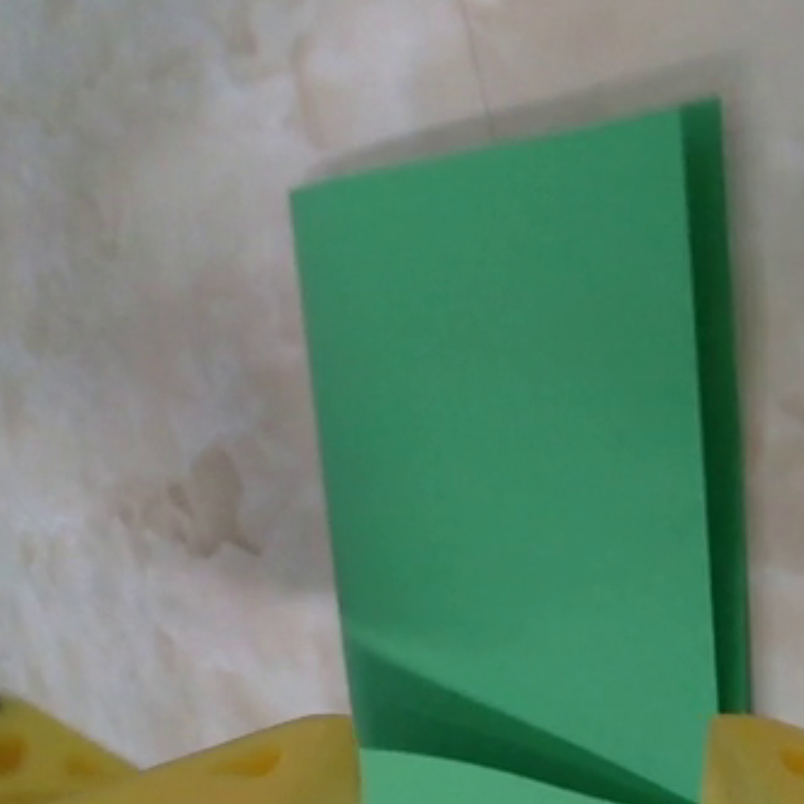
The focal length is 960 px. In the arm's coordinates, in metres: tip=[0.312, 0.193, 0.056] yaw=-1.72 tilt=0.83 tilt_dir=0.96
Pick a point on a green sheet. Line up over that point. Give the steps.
Green sheet: at (518, 304)
Going straight down, the gripper lands at: (781, 633)
Gap right in the image ≈ -0.045 m
Gap up in the image ≈ 0.044 m
Image right, in the arm's axes = (cos(yaw), sin(yaw)) = (cos(-1.72), sin(-1.72)) = (-0.149, -0.989)
Image up, in the arm's axes = (-sin(yaw), cos(yaw)) = (0.989, -0.149)
Move = gap right * image right + gap up * image up = -0.045 * (-0.149, -0.989) + 0.044 * (0.989, -0.149) = (0.050, 0.038) m
Target = tip + move = (0.312, 0.193) + (0.050, 0.038) = (0.362, 0.231) m
Length of the move = sqrt(0.050^2 + 0.038^2) = 0.063 m
Lined up already (within 0.02 m)? 0.063 >= 0.02, so no
